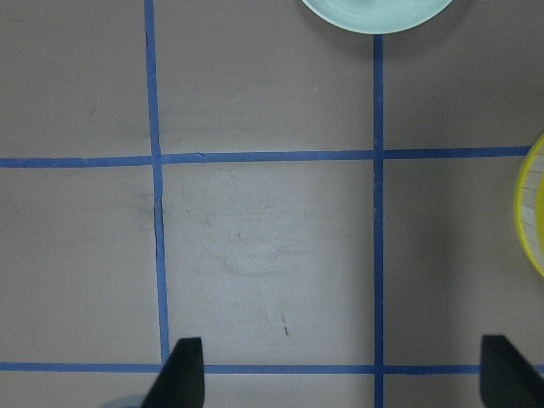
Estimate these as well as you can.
[request] Along the line the hand is pointing, how far ahead of the fingertips does the plate at (379, 1) lie? Use mm. Roughly is fine. Spell it out.
[reply] three hundred twenty-seven millimetres
[request] Report the horizontal and vertical correction that brings the gripper in line with the plate at (379, 1). Use mm. Roughly is fine. Spell it out.
[reply] sixty-six millimetres to the right, two hundred eleven millimetres up
